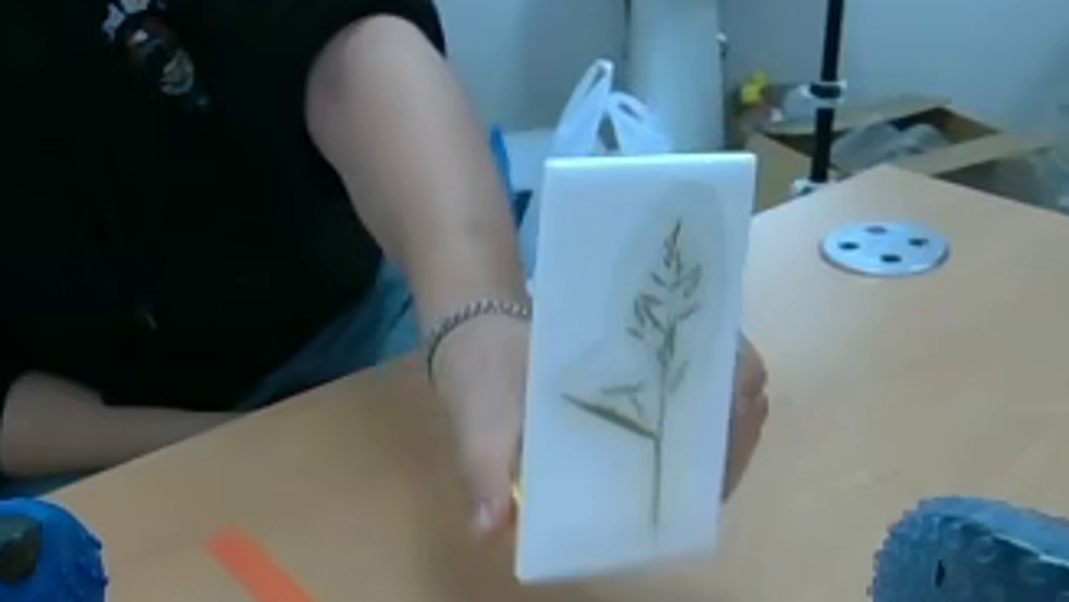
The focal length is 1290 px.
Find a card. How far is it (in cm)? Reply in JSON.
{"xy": [629, 358], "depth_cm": 40.9}
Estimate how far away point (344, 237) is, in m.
0.917
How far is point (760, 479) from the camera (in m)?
0.619
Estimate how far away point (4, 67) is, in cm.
69.9
